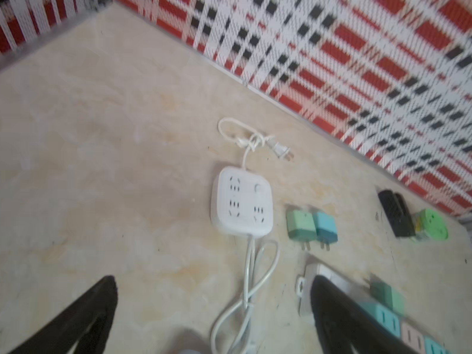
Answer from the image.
Prompt: If the wrist camera were remounted upside down, on which side of the gripper would the plug near [302, 231] show up in its photos, right or left?
Response: left

Prompt: Counting everything to the gripper's left as seen by the camera, is the white socket block near [241, 197] one of the things counted?
Response: no

